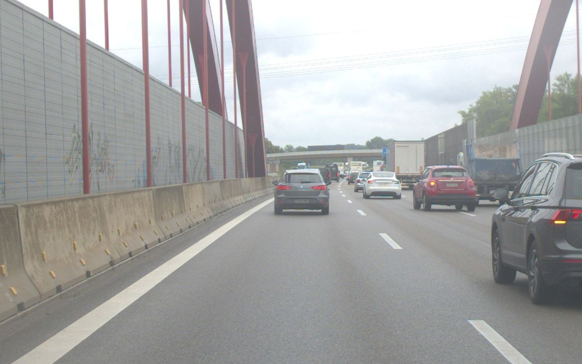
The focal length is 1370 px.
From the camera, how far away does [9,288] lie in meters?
12.9

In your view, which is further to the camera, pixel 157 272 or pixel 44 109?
pixel 44 109

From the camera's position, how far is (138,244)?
21.0 meters

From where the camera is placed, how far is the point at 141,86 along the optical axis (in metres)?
42.2

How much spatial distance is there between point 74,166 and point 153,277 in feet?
43.9

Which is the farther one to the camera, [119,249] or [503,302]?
[119,249]

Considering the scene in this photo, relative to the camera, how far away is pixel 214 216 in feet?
114

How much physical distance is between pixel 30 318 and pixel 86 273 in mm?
3195

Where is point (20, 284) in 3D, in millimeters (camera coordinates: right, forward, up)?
(-2627, 13393, -993)

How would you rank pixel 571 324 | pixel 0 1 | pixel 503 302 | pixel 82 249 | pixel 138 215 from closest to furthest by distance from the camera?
pixel 571 324
pixel 503 302
pixel 82 249
pixel 138 215
pixel 0 1

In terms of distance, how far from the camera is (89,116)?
33147mm

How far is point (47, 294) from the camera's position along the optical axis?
14004 mm

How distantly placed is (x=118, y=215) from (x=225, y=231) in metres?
11.2

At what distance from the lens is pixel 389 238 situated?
92.4 feet

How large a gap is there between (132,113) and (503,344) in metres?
29.6

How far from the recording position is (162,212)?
25.5 m

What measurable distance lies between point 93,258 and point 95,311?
335 cm

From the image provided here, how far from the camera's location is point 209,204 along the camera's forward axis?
3519 centimetres

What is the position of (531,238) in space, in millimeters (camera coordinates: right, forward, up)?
(2735, 15544, -635)

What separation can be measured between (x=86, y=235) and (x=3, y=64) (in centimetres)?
808

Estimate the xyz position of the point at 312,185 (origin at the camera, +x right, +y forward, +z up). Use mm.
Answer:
(651, 41071, -114)

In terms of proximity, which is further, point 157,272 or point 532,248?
point 157,272

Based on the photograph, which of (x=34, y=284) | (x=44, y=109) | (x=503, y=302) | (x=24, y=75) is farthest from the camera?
(x=44, y=109)
